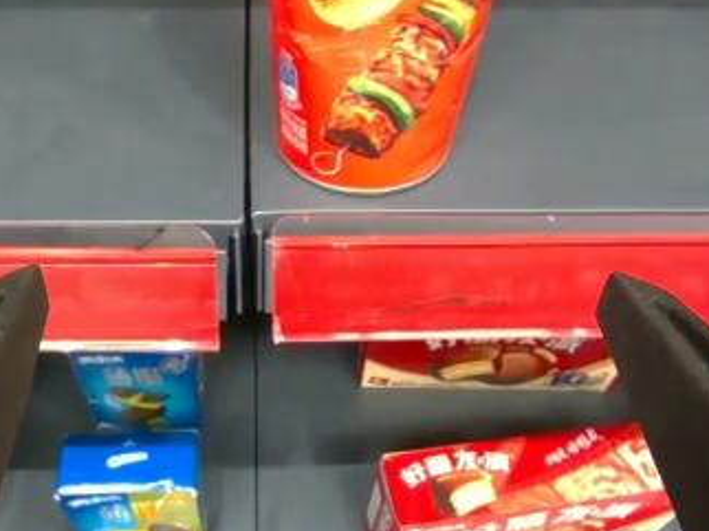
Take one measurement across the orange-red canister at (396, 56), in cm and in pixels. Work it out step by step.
True size ≈ 6.5 cm
Opposite edges: (274, 56), (476, 56)
Size in the image = 476 − 274 = 202 px
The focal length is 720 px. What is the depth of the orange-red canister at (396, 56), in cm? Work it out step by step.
Distance from the camera = focal length × true size ÷ size in the image = 720 × 6.5 ÷ 202 = 23.2 cm
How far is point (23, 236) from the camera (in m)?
0.261
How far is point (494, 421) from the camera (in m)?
0.623
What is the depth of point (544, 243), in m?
0.247
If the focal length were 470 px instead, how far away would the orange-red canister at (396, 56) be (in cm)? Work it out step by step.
Distance from the camera = focal length × true size ÷ size in the image = 470 × 6.5 ÷ 202 = 15.1 cm
